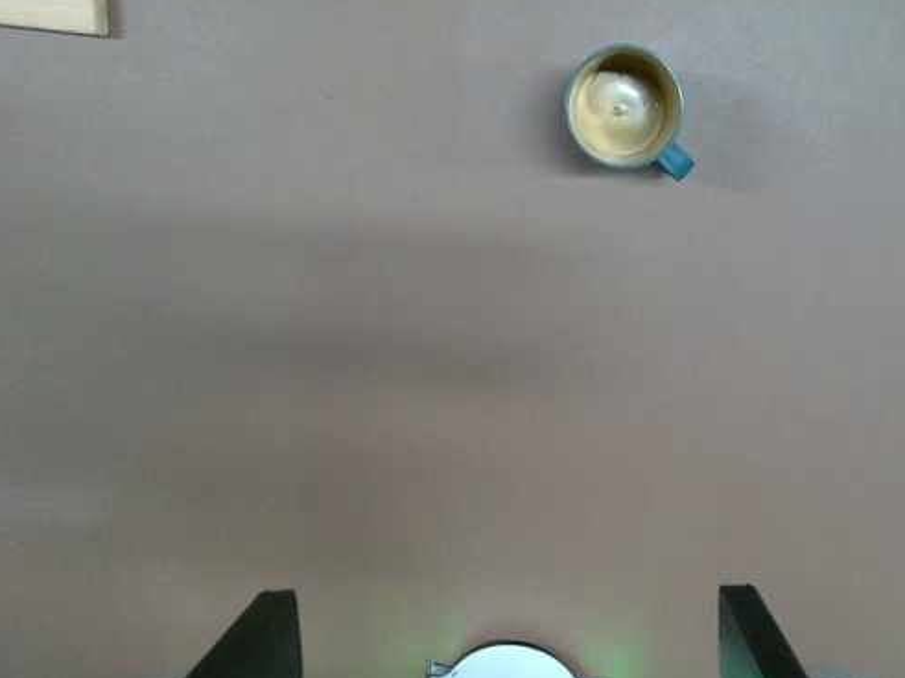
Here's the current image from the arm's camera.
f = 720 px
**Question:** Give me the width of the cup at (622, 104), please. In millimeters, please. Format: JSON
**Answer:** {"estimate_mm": 90}

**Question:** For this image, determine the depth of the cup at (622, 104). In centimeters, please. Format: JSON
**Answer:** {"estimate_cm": 57.7}

